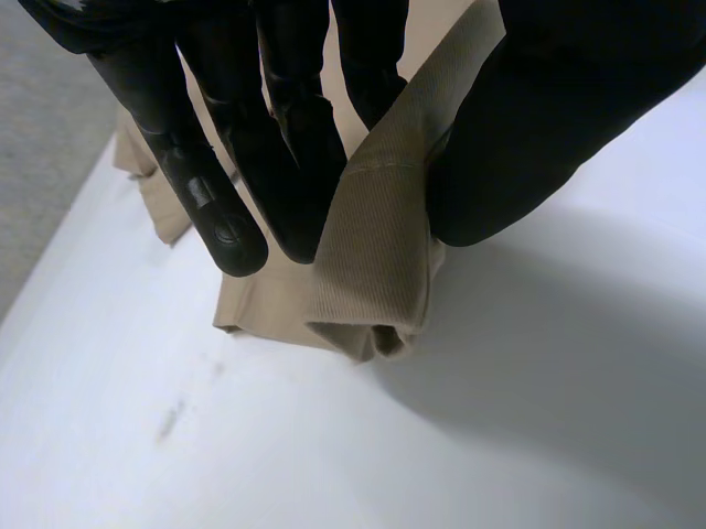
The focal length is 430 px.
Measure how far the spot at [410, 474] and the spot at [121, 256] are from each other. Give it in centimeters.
38.1
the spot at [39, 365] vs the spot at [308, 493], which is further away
spot at [39, 365]
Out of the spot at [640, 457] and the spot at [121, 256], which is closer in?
spot at [640, 457]
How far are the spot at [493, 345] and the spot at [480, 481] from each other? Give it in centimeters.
5.5
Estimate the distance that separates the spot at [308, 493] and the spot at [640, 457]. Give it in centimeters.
13.8
